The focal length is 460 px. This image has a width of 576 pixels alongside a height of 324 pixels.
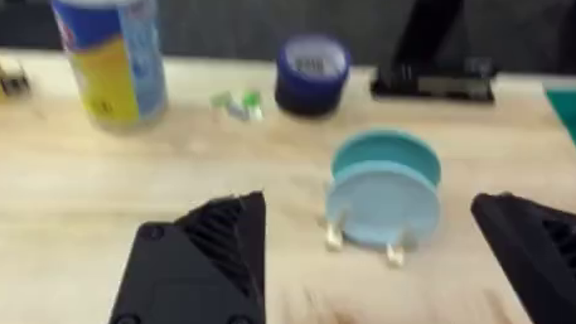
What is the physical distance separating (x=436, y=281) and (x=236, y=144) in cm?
28.8

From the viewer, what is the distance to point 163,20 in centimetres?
219.0

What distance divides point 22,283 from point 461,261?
1.529ft

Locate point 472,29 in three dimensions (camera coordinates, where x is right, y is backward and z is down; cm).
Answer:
(90.0, -231.0, -64.8)

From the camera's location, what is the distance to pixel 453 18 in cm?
157.3

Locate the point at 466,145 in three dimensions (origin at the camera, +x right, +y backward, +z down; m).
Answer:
(0.243, -0.638, -0.022)

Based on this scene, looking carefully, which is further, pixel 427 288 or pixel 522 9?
pixel 522 9

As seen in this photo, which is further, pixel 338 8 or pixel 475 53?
pixel 338 8

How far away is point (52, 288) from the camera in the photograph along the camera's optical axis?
44.5cm

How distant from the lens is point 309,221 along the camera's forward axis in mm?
531

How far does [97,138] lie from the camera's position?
22.51 inches

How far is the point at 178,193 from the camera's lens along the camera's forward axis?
533 mm

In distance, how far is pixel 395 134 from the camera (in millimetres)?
469

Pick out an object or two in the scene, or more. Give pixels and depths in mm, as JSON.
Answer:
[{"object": "blue tape roll", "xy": [310, 73], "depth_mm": 588}, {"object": "white canister", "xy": [103, 24], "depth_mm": 457}, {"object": "dish rack", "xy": [364, 237], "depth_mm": 510}]

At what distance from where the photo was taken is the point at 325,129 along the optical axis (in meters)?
0.63

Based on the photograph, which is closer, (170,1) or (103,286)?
(103,286)

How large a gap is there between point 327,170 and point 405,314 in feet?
0.64

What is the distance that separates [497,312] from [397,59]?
1391mm
